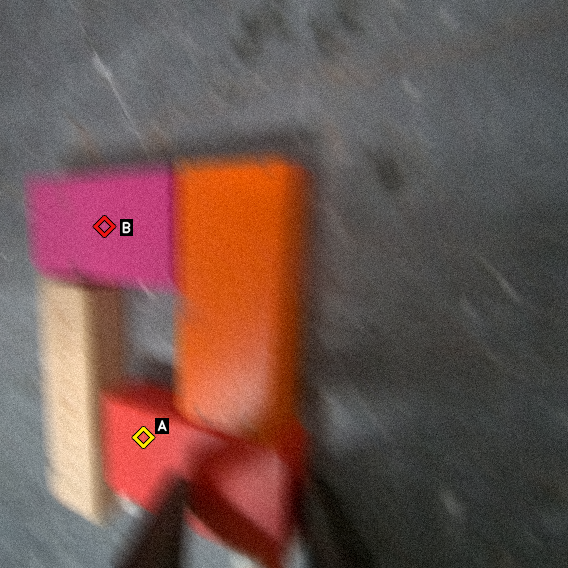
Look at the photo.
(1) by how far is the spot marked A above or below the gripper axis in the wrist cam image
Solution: 0.6 cm up
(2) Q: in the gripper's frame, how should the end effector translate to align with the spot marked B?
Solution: 4.2 cm to the left; 5.7 cm up
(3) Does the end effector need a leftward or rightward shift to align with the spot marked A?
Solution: left
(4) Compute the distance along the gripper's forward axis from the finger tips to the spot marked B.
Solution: approximately 3.5 cm
